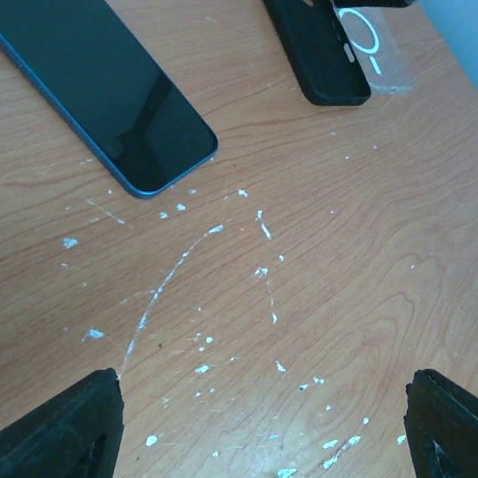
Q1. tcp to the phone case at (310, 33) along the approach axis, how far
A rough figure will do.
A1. 0.33m

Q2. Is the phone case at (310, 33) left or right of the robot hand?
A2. right

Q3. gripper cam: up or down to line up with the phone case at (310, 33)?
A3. up

